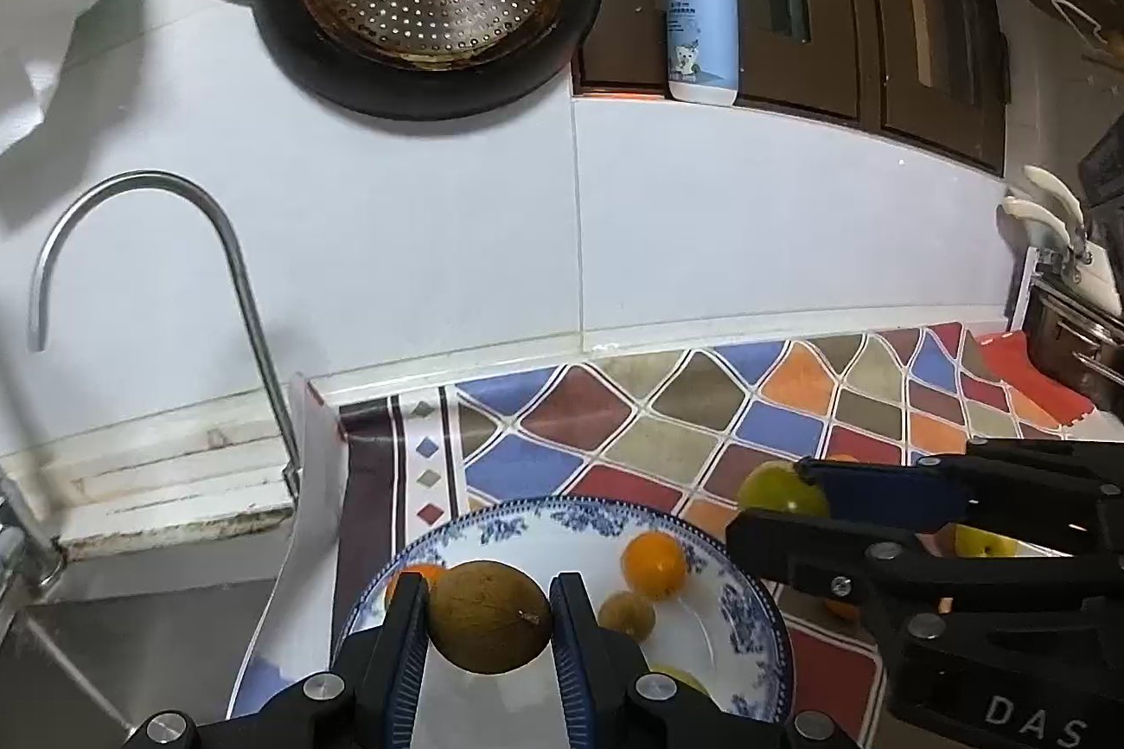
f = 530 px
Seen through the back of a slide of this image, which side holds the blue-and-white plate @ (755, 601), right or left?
Left
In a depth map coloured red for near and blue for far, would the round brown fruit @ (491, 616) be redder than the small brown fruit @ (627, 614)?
Yes
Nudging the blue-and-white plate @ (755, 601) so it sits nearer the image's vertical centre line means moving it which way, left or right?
Left
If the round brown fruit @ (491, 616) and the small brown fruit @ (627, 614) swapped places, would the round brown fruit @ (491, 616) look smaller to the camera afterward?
Yes
